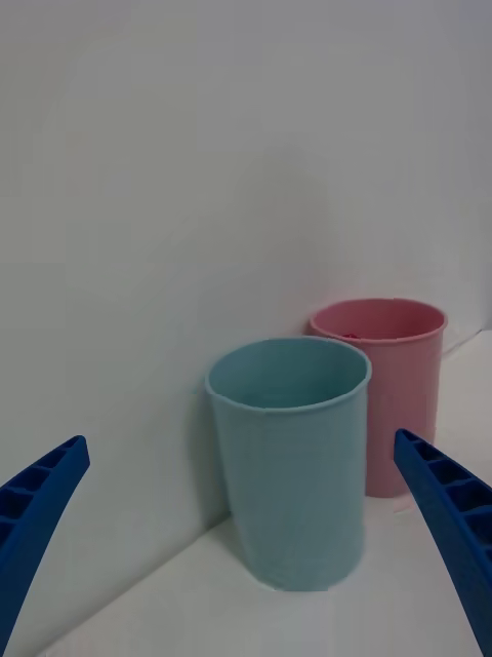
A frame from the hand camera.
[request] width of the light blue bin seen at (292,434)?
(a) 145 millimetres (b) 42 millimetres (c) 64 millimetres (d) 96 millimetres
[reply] (a) 145 millimetres
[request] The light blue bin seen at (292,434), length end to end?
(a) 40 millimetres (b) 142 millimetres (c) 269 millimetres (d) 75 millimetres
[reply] (c) 269 millimetres
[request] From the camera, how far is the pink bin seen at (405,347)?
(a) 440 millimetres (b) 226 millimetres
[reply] (a) 440 millimetres
